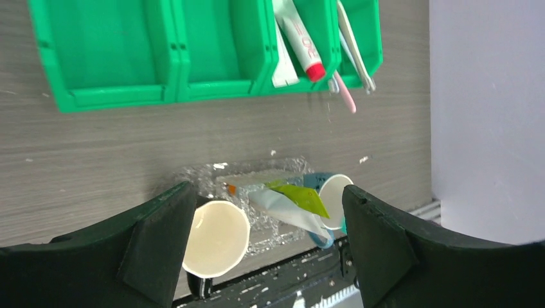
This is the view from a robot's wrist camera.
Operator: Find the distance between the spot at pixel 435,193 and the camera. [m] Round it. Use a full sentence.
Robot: The distance from the camera to the spot at pixel 435,193 comes out to 0.78 meters.
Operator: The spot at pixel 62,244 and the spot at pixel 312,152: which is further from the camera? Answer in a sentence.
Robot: Between the spot at pixel 62,244 and the spot at pixel 312,152, the object deeper in the scene is the spot at pixel 312,152.
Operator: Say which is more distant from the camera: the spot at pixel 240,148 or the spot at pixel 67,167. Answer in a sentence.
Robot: Between the spot at pixel 67,167 and the spot at pixel 240,148, the one that lies farther from the camera is the spot at pixel 240,148.
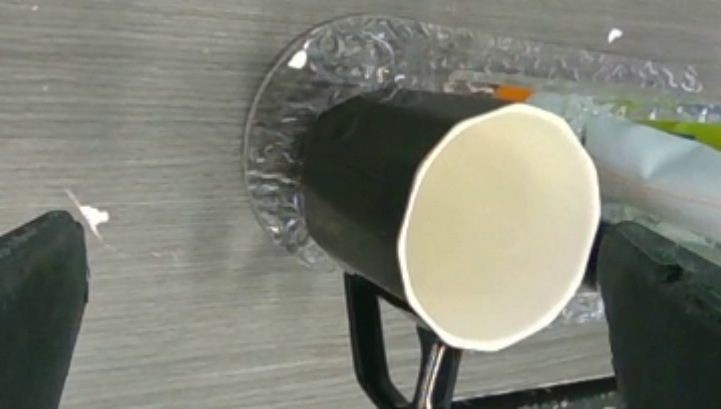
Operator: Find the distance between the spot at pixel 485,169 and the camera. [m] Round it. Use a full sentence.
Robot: The distance from the camera to the spot at pixel 485,169 comes out to 0.29 meters.
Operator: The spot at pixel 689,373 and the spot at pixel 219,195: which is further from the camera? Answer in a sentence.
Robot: Between the spot at pixel 689,373 and the spot at pixel 219,195, the object deeper in the scene is the spot at pixel 219,195.
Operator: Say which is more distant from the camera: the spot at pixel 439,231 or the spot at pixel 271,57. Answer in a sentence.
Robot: Between the spot at pixel 271,57 and the spot at pixel 439,231, the one that lies farther from the camera is the spot at pixel 271,57.
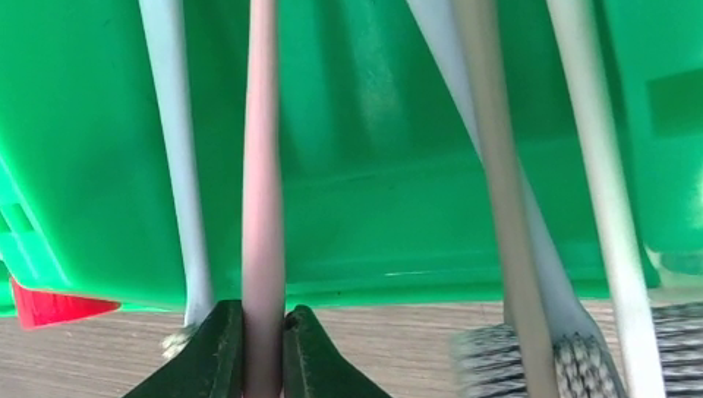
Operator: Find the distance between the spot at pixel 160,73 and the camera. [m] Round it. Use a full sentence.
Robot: The distance from the camera to the spot at pixel 160,73 comes out to 0.14 meters.
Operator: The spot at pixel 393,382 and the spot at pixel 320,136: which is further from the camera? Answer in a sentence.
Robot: Between the spot at pixel 393,382 and the spot at pixel 320,136, the object deeper in the scene is the spot at pixel 393,382.
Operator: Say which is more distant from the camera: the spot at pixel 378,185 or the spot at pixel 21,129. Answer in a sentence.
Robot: Between the spot at pixel 21,129 and the spot at pixel 378,185, the one that lies farther from the camera is the spot at pixel 378,185.
